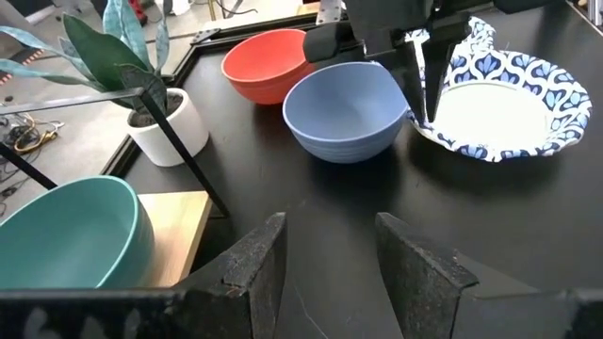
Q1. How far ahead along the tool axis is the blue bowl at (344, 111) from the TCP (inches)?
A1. 12.8

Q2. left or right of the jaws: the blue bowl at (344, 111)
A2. right

